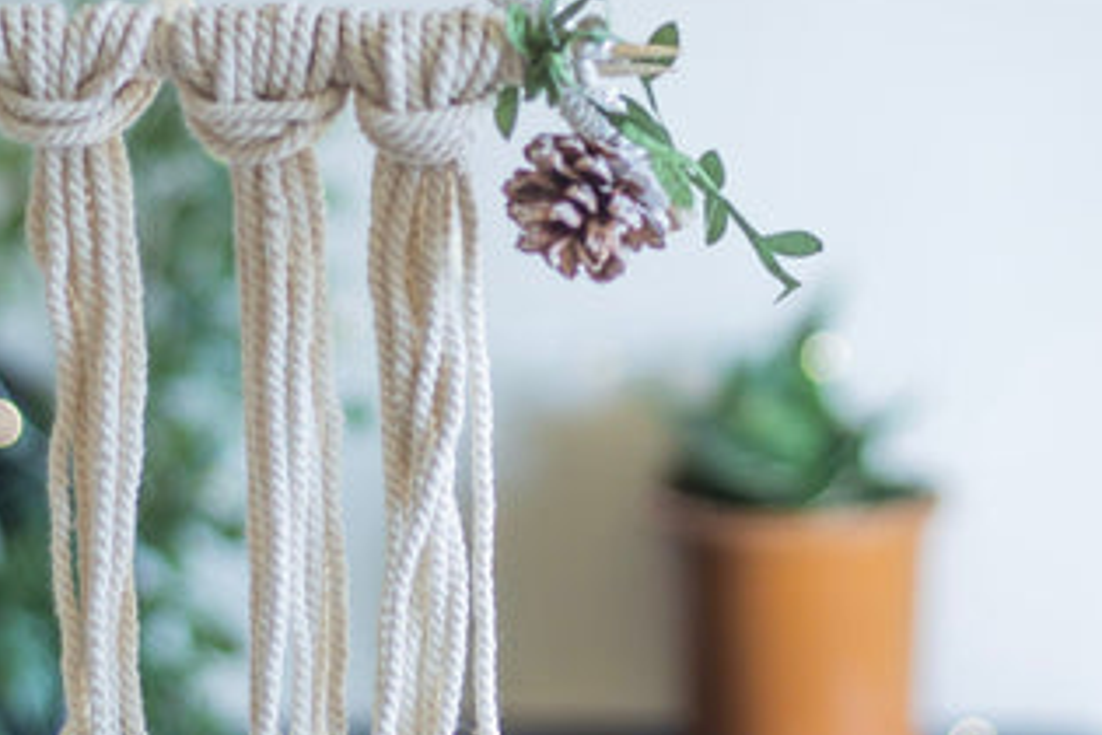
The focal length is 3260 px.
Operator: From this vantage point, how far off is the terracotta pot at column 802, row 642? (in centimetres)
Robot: 126.5
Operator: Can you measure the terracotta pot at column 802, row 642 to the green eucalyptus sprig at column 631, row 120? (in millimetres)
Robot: 489
